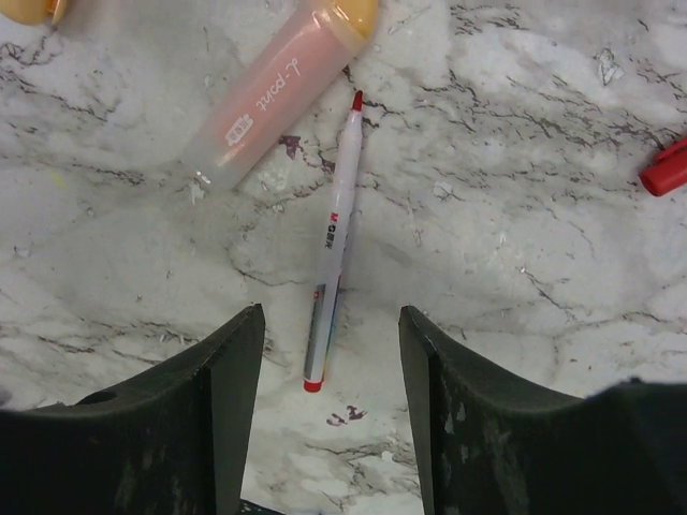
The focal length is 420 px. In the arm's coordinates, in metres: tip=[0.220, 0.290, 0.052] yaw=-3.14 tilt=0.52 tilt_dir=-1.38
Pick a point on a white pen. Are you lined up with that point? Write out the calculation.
White pen: pixel (330, 267)
Going straight down, the gripper lands at: (341, 280)
Gap right in the image ≈ -0.005 m
Gap up in the image ≈ 0.006 m
Image right, in the arm's axes = (cos(yaw), sin(yaw)) = (cos(-3.14), sin(-3.14)) = (-1.000, -0.002)
Image up, in the arm's axes = (-sin(yaw), cos(yaw)) = (0.002, -1.000)
Move = gap right · image right + gap up · image up = -0.005 · (-1.000, -0.002) + 0.006 · (0.002, -1.000) = (0.005, -0.006) m
Goal = tip + move = (0.220, 0.290) + (0.005, -0.006) = (0.225, 0.284) m
Distance to move = √(0.005² + (-0.006)²) = 0.008 m
Lined up (within 0.02 m)? 0.008 < 0.02, so yes
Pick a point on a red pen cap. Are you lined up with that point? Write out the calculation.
Red pen cap: pixel (667, 174)
Going straight down, the gripper lands at: (341, 280)
Gap right in the image ≈ 0.118 m
Gap up in the image ≈ 0.046 m
Image right, in the arm's axes = (cos(yaw), sin(yaw)) = (cos(-3.14), sin(-3.14)) = (-1.000, -0.002)
Image up, in the arm's axes = (-sin(yaw), cos(yaw)) = (0.002, -1.000)
Move = gap right · image right + gap up · image up = 0.118 · (-1.000, -0.002) + 0.046 · (0.002, -1.000) = (-0.118, -0.046) m
Goal = tip + move = (0.220, 0.290) + (-0.118, -0.046) = (0.102, 0.244) m
Distance to move = √((-0.118)² + (-0.046)²) = 0.127 m
Lined up (within 0.02 m)? 0.127 ≥ 0.02, so no
